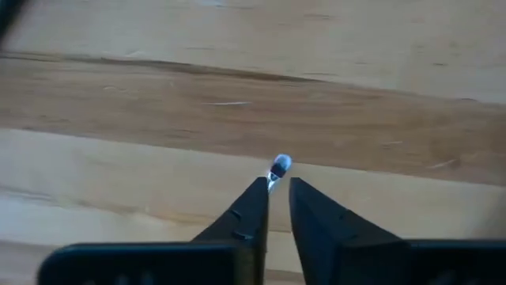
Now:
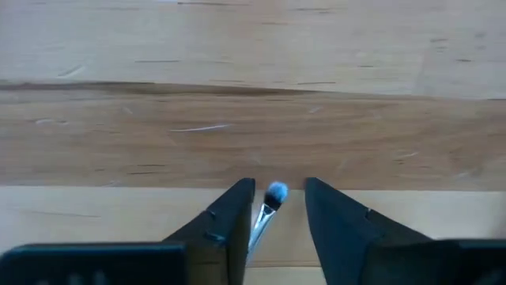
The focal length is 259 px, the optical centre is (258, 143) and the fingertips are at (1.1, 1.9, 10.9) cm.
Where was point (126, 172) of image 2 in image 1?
[164, 134]
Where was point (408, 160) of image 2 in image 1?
[394, 146]
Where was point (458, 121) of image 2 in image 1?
[437, 116]
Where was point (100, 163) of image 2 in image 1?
[146, 125]
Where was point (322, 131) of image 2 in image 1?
[321, 114]
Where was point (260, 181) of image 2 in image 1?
[268, 152]
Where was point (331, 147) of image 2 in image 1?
[328, 128]
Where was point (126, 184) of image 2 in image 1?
[163, 144]
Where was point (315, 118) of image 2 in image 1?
[317, 103]
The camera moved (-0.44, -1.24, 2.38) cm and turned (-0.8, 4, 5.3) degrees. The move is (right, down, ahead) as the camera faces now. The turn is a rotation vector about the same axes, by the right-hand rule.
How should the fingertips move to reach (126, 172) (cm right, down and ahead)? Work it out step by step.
Same point in image 1: (164, 134)
Lens distortion: small
With the camera's turn undone = (164, 134) rotated by (0.8, -4, -5.3) degrees = (142, 140)
Parallax in y = 140 - 172 = -32 px
Pixels from centre = 140 - 143 = -3 px
Depth = (focal length * move down - pixels from centre * move ahead) / parallax = (259 * (-1.24) - (-3) * 2.38) / (-32) = (-321.16 - (-7.14)) / (-32) = -314.02 / (-32) = 9.8 cm
Right of the camera = (x - centre x) * depth / focal length = (126 - 258) * 9.8 / 259 = -5.0 cm
Down from the camera = (y - centre y) * depth / focal length = (172 - 143) * 9.8 / 259 = 1.1 cm
Offset = (right, down, depth) - fingertips = (-5.0, 1.1, 9.8) - (1.1, 1.9, 10.9) = (-6.1, -0.8, -1.1) cm
Would closing now pinch that exact spot? no
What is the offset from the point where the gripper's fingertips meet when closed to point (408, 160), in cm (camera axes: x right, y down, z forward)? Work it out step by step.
Same point in image 1: (394, 146)
Lens distortion: small
With the camera's turn undone = (394, 146) rotated by (0.8, -4, -5.3) degrees = (371, 131)
Parallax in x = 371 - 408 = -37 px
Pixels from centre = 371 - 258 = 113 px
Depth = (focal length * move right - pixels from centre * move ahead) / parallax = (259 * (-0.44) - 113 * 2.38) / (-37) = (-113.96 - 268.94) / (-37) = -382.9 / (-37) = 10.3 cm
Right of the camera = (x - centre x) * depth / focal length = (408 - 258) * 10.3 / 259 = 6.0 cm
Down from the camera = (y - centre y) * depth / focal length = (160 - 143) * 10.3 / 259 = 0.7 cm
Offset = (right, down, depth) - fingertips = (6.0, 0.7, 10.3) - (1.1, 1.9, 10.9) = (4.9, -1.2, -0.6) cm
Would closing now pinch that exact spot? no
